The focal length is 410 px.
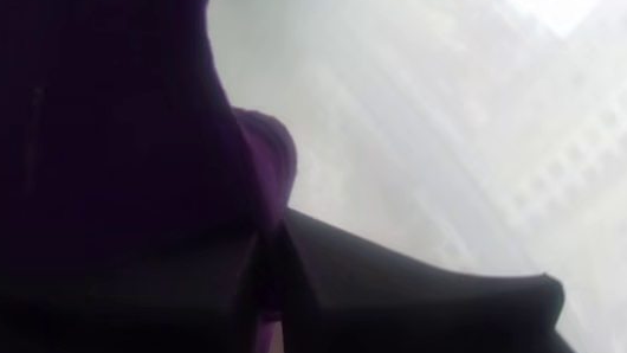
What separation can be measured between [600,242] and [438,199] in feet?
0.923

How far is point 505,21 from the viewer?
514 millimetres

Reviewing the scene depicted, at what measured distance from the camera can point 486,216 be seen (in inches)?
23.59

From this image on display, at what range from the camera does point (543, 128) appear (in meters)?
0.520

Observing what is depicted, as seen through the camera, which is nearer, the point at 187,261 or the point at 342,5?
the point at 187,261

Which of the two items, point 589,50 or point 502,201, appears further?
point 502,201

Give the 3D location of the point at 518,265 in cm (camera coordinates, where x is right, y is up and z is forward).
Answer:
(32.9, -15.3, 58.5)

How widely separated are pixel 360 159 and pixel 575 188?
36.7 cm

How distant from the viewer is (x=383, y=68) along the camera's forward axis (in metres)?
0.638

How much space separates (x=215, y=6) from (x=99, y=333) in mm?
872

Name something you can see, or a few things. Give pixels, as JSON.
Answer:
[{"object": "t-shirt", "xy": [72, 76]}]

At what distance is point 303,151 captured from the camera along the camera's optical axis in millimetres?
763

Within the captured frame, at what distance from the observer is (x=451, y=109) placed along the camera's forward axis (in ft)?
1.949

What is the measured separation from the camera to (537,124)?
525 millimetres

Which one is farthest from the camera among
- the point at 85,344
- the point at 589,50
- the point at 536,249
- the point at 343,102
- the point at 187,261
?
the point at 343,102

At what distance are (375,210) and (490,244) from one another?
210 mm

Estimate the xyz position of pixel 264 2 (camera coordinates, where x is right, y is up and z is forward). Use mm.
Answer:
(-92, 333, 729)

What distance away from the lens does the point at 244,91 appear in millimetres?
809
